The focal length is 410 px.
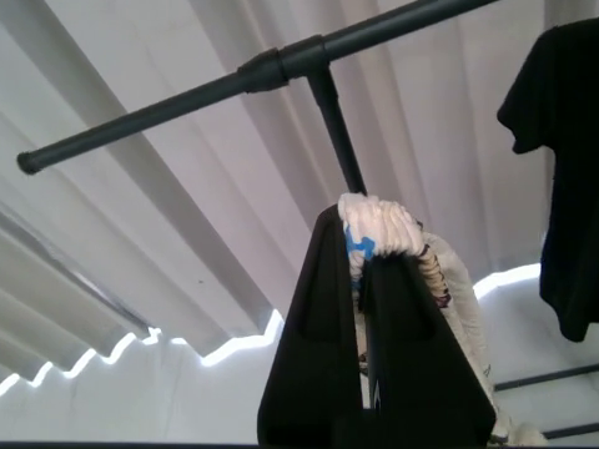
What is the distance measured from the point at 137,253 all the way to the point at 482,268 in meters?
1.06

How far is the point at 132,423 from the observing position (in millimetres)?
1447

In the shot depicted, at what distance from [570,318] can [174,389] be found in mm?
1276

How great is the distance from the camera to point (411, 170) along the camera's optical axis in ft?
3.44

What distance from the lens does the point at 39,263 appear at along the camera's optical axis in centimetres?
134.4

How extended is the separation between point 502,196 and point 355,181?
34.35 inches

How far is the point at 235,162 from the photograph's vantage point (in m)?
0.97

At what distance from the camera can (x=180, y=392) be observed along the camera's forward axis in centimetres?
145.8

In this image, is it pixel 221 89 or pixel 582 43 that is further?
pixel 582 43

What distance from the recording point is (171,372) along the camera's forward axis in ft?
4.98

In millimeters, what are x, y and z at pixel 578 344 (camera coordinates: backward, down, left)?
(-1124, 346, -800)

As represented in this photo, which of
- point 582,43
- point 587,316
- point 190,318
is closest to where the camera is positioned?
point 582,43

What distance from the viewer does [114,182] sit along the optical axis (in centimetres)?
99.0

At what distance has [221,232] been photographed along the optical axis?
112.8cm

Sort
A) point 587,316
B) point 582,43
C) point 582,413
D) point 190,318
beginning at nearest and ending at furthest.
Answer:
1. point 582,43
2. point 587,316
3. point 582,413
4. point 190,318

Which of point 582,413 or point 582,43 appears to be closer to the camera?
point 582,43

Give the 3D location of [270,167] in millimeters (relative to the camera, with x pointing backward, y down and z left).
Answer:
(-979, -137, 69)

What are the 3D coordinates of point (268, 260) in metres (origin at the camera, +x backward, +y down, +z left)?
(-1.228, 0.106, 0.091)

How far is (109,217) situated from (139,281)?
277mm

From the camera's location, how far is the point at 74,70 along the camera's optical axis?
80.6 cm

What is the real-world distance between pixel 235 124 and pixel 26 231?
78.4 centimetres

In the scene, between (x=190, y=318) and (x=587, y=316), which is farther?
(x=190, y=318)

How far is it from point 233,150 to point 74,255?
60.2 cm
